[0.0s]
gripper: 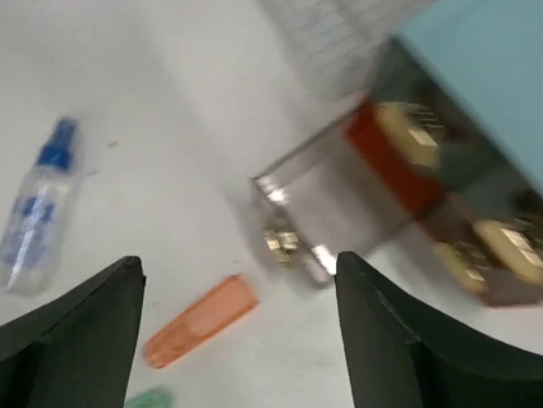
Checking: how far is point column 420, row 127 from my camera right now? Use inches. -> Around 10.5 inches.
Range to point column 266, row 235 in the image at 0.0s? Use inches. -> Around 14.5 inches.
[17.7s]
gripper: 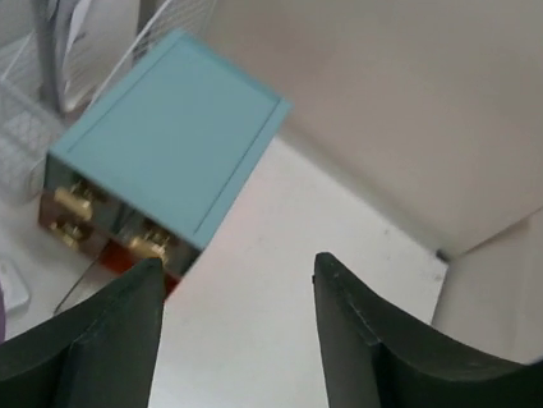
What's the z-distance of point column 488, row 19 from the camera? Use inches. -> Around 21.4 inches.
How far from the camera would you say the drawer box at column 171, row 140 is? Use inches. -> Around 19.2 inches.
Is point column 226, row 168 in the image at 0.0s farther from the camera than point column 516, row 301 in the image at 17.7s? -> No.
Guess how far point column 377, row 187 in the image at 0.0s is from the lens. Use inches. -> Around 14.9 inches.
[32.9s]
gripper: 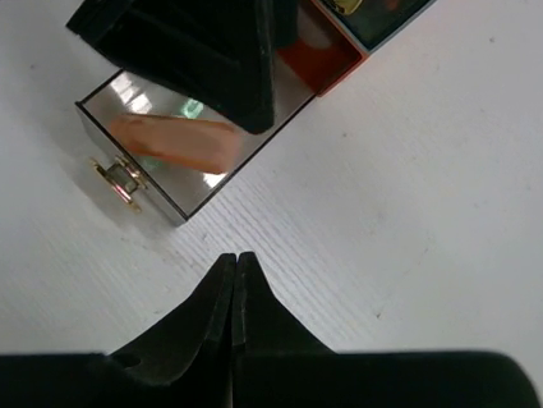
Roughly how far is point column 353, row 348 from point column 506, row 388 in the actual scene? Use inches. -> Around 12.4 inches.
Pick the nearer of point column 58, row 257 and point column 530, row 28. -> Point column 58, row 257.
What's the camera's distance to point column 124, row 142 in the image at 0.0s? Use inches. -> Around 15.1 inches.
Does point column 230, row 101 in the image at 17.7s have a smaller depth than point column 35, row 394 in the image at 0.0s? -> No.
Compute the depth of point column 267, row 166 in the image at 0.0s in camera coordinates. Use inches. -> Around 15.0 inches.
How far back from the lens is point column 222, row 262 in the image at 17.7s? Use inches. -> Around 24.2 inches.
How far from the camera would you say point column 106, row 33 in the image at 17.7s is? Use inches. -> Around 22.9 inches.
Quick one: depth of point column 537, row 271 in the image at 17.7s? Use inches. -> Around 23.1 inches.
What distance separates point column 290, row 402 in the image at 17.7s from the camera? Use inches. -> Around 22.0 inches.
